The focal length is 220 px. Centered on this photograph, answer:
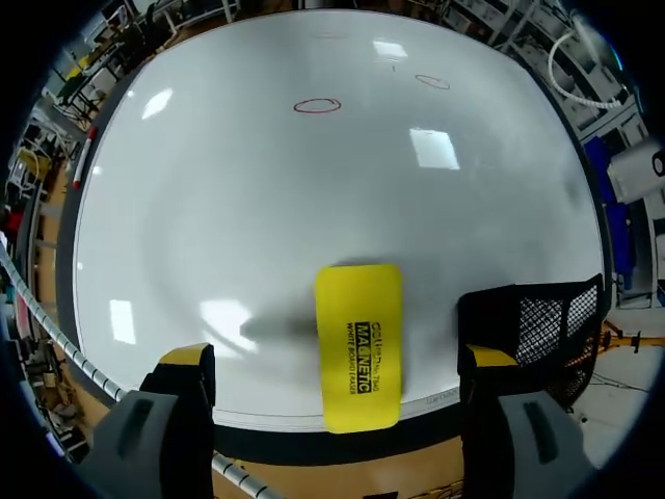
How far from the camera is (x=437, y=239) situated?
0.504 ft

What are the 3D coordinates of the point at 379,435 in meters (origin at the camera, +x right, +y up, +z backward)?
(0.034, -0.148, -0.132)

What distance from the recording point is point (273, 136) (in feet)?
0.518

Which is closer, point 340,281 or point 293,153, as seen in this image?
point 340,281

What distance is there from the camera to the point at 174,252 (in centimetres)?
14.0

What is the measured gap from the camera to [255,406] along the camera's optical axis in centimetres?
12.9

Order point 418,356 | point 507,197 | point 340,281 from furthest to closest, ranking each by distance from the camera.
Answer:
point 507,197
point 418,356
point 340,281

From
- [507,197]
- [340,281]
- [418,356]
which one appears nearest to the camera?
[340,281]

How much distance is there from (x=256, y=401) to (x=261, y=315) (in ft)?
0.233

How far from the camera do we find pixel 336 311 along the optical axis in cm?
11.8

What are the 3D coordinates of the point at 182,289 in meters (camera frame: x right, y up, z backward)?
(-0.120, -0.027, -0.137)

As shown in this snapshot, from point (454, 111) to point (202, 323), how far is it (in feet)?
1.017

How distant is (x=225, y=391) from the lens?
12.9 centimetres

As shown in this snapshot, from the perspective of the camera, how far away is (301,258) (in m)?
0.146

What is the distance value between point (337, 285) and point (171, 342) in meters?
0.147

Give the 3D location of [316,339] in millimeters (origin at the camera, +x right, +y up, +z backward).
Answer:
(-14, -57, -139)

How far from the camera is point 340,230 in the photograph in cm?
15.0

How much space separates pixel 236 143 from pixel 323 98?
9.0 centimetres

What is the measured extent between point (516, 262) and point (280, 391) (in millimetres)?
232

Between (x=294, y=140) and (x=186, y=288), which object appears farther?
(x=294, y=140)

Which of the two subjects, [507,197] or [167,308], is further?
[507,197]

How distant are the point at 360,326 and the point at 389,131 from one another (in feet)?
0.515

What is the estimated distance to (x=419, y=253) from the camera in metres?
0.151
